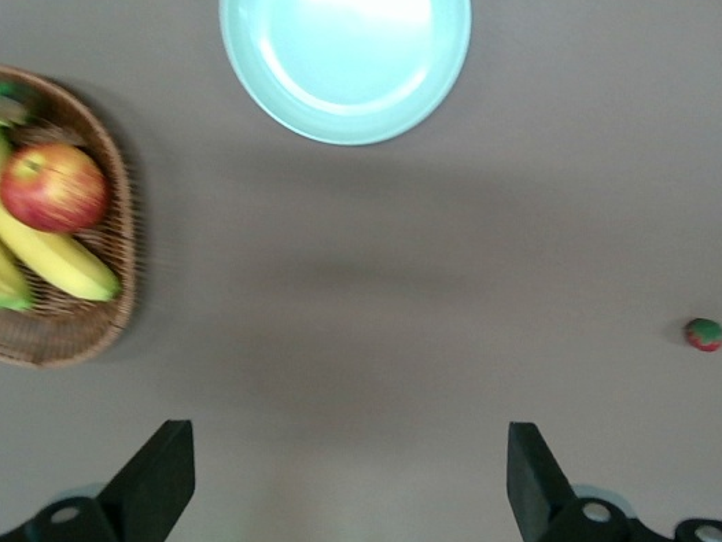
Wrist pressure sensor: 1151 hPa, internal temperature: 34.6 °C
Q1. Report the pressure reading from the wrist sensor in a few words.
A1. 1151 hPa

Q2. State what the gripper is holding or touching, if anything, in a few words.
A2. Nothing, it's empty

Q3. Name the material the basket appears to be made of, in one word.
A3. Wicker

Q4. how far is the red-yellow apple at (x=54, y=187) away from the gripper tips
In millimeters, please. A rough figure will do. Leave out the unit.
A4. 370

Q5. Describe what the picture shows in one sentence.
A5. Two black gripper fingers reach in over a grey surface with a basket of fruit on the left, a light turquoise plate at the top and a small strawberry-like object on the right.

